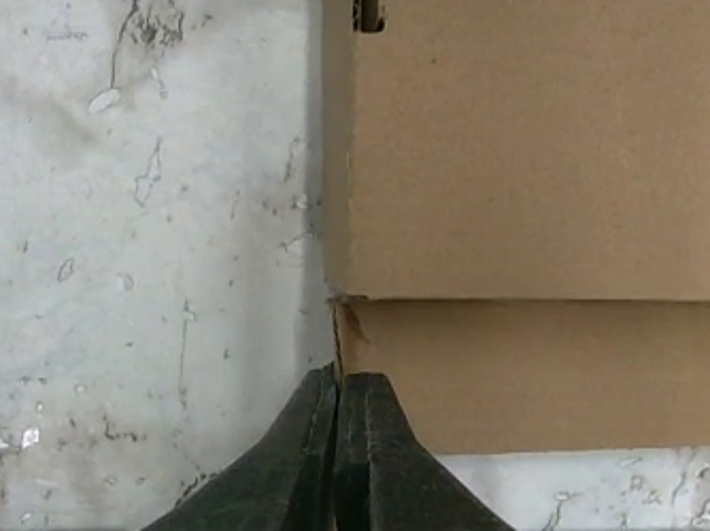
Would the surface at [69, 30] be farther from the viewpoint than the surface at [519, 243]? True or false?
True
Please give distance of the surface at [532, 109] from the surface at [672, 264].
About 3.5 cm, straight-line.
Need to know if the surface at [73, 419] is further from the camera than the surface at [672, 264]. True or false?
True
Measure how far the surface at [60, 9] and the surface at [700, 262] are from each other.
About 12.0 cm apart.
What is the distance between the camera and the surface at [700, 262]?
Depth: 13.6 cm.
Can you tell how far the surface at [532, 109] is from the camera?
Somewhere near 13.0 cm.
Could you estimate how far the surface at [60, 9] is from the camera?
Somewhere near 15.3 cm.
